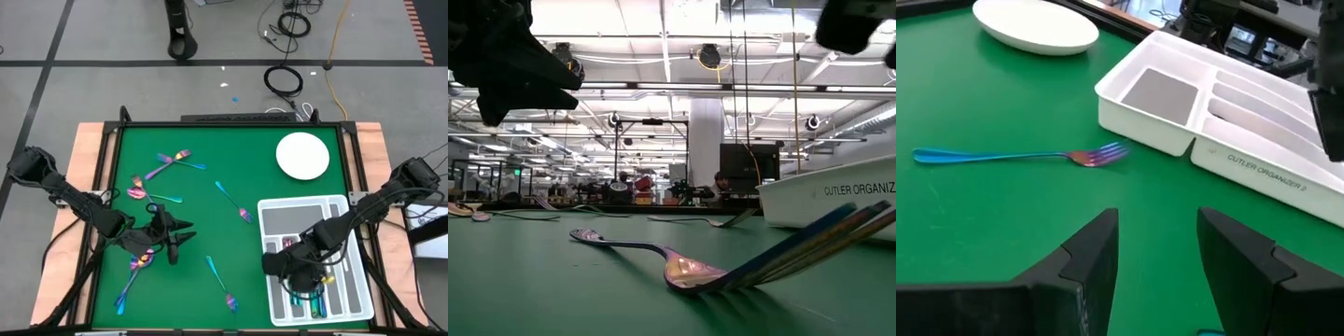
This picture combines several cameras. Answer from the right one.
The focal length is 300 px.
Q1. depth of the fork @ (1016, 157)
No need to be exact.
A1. 30 centimetres

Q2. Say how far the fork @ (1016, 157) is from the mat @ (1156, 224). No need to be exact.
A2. 15 centimetres

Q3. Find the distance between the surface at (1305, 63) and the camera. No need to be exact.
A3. 53 centimetres

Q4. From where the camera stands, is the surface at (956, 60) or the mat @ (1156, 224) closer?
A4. The mat @ (1156, 224)

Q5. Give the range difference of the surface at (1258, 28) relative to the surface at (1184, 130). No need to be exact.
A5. 64 centimetres

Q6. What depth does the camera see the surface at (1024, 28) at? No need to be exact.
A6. 52 centimetres

